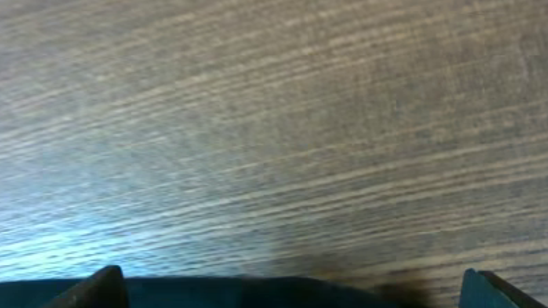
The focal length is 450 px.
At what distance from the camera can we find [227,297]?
0.426 ft

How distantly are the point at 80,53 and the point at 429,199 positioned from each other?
13.7 centimetres

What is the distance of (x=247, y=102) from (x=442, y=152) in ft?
0.205

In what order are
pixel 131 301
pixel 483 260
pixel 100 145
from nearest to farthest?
pixel 483 260
pixel 131 301
pixel 100 145

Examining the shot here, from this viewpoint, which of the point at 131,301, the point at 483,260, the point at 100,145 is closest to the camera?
the point at 483,260

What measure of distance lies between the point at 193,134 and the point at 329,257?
0.059 metres

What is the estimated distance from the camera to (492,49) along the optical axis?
12.7 cm

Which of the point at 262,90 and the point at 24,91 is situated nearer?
the point at 262,90

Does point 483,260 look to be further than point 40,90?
No

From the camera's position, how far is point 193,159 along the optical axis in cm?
14.7

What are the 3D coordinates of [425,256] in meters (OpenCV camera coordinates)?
(0.040, 0.027, 0.118)

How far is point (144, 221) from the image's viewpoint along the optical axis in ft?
0.479

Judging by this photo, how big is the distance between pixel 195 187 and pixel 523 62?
0.106m

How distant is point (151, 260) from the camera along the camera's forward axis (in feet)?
0.465

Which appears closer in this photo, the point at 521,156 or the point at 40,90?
the point at 521,156

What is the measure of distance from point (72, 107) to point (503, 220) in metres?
0.148

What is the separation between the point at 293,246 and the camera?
0.130 meters

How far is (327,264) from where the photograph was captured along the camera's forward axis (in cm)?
12.5

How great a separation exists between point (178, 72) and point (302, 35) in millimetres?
45

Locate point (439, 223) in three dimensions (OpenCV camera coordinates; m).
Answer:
(0.045, 0.019, 0.119)

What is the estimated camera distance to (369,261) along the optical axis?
12.2 cm

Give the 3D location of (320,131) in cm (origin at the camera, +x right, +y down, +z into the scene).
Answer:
(1.5, -0.7, 13.6)

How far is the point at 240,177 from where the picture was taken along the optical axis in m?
0.140
